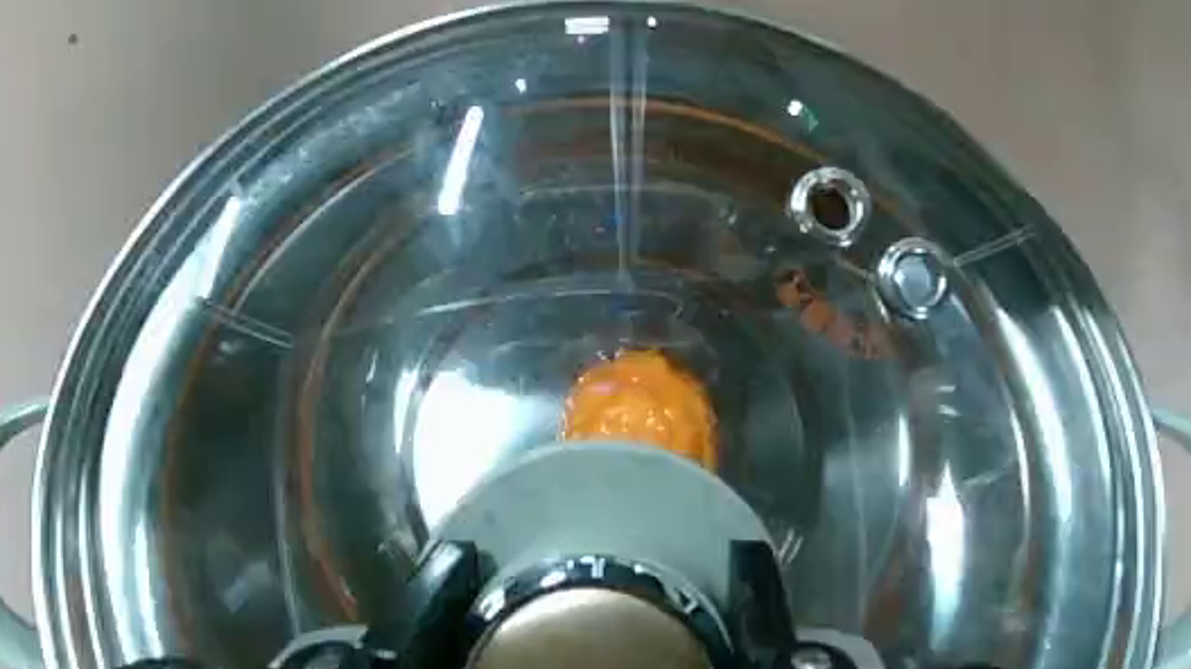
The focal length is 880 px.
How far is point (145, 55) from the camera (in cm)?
31.1
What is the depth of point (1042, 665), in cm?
17.9
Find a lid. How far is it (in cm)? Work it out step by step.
Position in the image: (624, 213)
Opposite edges: (83, 329), (1132, 378)
Apparent span = sqrt((1132 - 83)^2 + (378 - 329)^2) = 1050 px
Real span: about 20.8 cm
Depth = focal length * real span / apparent span = 880 * 20.8 / 1050 = 17.4 cm
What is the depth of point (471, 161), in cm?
18.7
